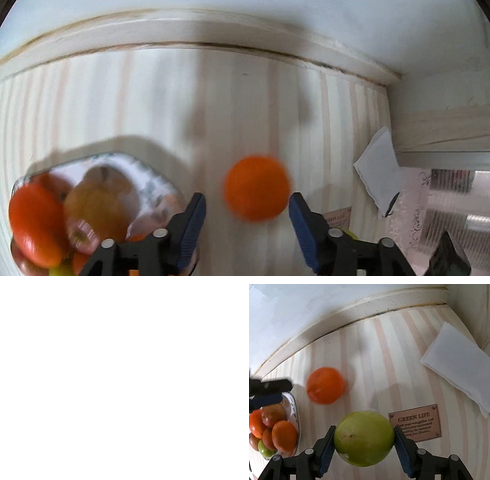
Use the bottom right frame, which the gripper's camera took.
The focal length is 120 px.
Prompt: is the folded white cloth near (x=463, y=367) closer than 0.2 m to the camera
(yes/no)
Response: yes

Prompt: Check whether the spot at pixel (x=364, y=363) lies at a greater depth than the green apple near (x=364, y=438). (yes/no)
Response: yes

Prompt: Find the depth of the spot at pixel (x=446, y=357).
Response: 0.149 m

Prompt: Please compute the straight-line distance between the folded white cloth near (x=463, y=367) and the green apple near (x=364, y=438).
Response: 0.169 m

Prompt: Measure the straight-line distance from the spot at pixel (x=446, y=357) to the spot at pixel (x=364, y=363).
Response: 0.132 m

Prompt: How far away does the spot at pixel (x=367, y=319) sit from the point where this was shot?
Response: 0.227 m

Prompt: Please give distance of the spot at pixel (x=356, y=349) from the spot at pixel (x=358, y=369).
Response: 0.040 m

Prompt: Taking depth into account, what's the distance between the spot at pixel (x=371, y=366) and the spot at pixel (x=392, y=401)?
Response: 0.065 m

